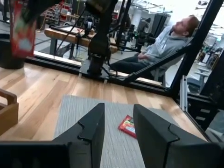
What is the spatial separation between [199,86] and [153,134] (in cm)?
317.1

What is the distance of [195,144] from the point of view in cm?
4.6

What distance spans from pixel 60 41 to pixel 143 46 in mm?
982

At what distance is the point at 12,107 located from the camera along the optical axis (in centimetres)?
27.8

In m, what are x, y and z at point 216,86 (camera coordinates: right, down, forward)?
(0.505, 0.013, 0.737)

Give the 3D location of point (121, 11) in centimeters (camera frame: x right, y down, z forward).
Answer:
(10.6, -82.4, 170.9)

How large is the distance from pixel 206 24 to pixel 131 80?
353mm

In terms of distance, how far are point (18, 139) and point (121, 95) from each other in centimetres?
36.7

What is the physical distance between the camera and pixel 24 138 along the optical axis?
278 millimetres

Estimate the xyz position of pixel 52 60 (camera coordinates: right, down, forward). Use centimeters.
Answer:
(-26.3, -10.3, 65.5)

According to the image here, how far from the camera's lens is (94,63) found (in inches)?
24.72

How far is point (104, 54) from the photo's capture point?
1.976 feet

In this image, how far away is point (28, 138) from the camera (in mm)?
280

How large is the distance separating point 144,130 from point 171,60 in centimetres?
60.4

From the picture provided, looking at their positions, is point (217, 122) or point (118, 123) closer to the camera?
point (118, 123)

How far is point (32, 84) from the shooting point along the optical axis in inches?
18.30

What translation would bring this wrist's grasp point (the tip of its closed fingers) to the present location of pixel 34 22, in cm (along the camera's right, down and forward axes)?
(-13.4, -12.1, 13.4)

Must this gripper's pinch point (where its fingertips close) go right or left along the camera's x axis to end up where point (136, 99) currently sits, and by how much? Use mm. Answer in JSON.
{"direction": "right", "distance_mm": 85}

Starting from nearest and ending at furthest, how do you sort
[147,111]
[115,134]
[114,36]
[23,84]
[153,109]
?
1. [147,111]
2. [115,134]
3. [23,84]
4. [153,109]
5. [114,36]

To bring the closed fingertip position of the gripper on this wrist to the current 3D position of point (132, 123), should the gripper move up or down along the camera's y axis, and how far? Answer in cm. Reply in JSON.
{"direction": "down", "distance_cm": 8.7}

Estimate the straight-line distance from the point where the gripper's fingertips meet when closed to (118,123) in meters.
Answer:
0.304

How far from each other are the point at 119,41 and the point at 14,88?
4.930ft

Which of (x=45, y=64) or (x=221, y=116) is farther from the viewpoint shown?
(x=221, y=116)

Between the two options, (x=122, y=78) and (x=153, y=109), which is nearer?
(x=153, y=109)

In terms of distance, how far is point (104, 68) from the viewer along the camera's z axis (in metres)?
0.654

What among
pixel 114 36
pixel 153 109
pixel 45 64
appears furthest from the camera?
pixel 114 36

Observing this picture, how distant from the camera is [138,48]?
6.066 ft
